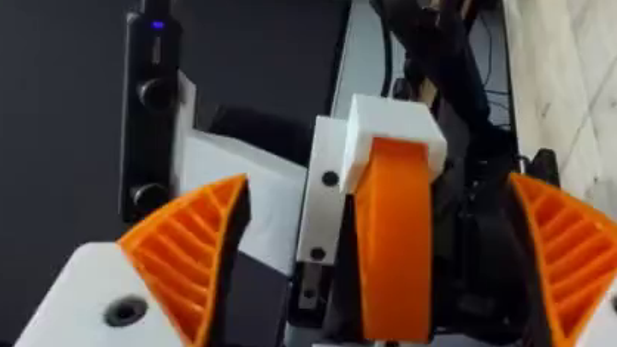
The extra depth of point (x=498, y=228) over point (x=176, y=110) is 0.10 meters.
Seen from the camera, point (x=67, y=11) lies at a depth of 3.10 meters.
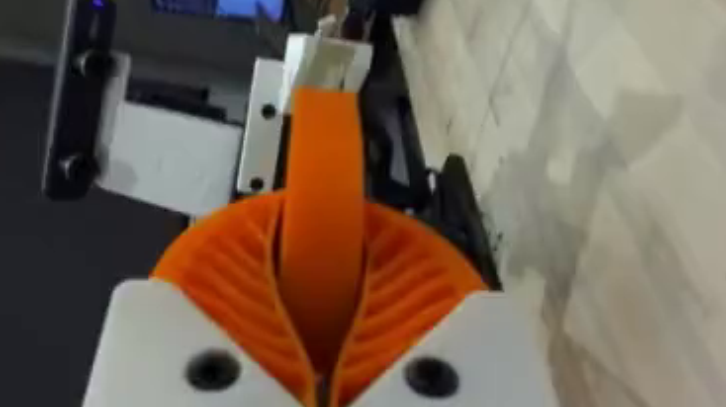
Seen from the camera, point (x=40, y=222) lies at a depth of 2.73 meters.
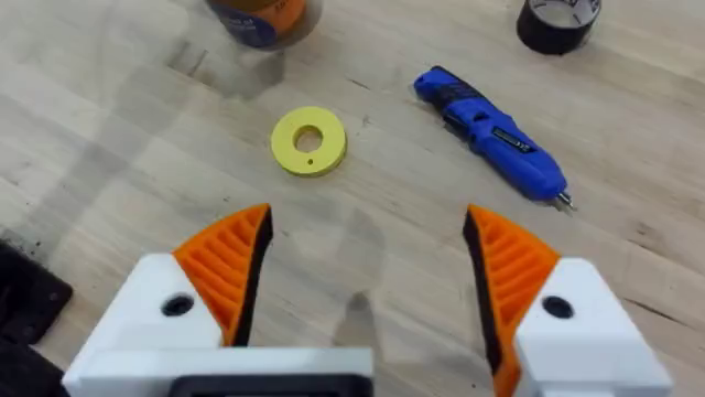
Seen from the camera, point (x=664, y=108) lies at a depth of 0.48 meters.
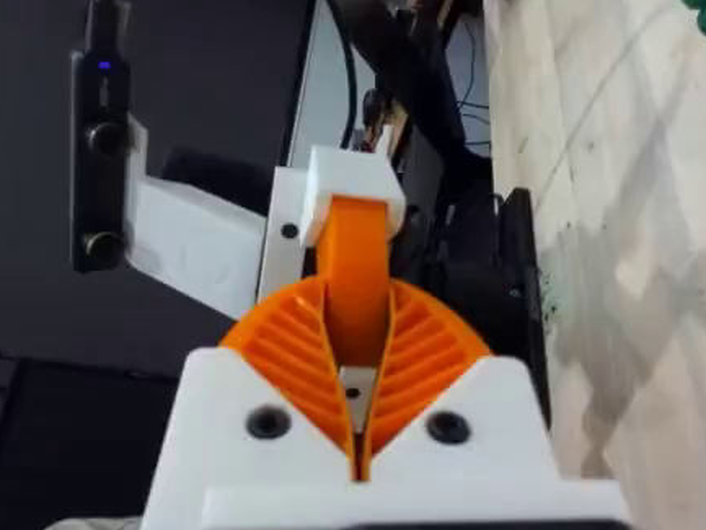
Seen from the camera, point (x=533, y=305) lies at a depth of 0.43 meters.
